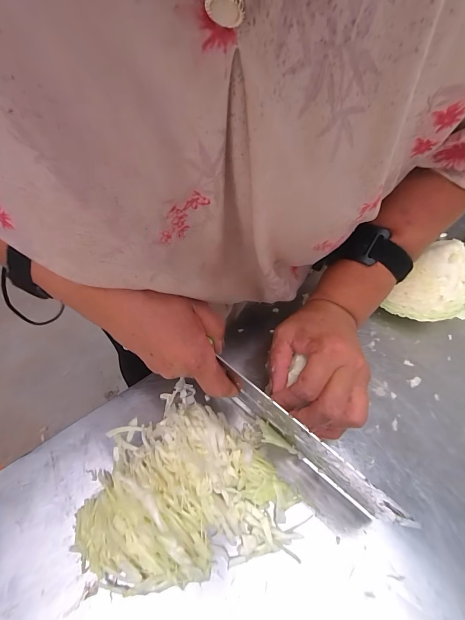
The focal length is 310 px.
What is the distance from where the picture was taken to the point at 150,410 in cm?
30.8

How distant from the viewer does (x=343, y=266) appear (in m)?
0.292

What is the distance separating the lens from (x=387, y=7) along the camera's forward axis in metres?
0.118

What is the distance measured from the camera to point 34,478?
27.5 centimetres

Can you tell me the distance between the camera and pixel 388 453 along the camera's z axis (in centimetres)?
29.0

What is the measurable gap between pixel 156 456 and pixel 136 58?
27.0 cm

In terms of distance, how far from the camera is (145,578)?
225mm

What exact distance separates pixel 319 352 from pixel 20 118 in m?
0.229

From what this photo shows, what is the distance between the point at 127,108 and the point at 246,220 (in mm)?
93

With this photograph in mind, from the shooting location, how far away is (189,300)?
234mm

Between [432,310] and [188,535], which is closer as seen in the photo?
[188,535]

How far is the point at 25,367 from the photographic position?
1137mm

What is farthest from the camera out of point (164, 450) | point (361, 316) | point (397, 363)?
point (397, 363)

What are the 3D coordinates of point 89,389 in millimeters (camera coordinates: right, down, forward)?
(-511, 283, 1098)

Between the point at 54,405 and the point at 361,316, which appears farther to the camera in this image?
the point at 54,405

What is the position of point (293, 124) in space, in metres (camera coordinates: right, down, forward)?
(0.028, -0.086, 0.143)

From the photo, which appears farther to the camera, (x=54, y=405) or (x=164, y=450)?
(x=54, y=405)

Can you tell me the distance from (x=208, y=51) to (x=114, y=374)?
1.161 meters

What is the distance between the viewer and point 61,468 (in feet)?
0.914

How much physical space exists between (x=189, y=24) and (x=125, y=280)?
0.132 metres

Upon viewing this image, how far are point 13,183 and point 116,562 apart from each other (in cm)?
26.1

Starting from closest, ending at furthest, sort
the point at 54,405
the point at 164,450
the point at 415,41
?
the point at 415,41 < the point at 164,450 < the point at 54,405

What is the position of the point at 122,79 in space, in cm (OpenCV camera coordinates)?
(-4.5, -9.5, 12.7)
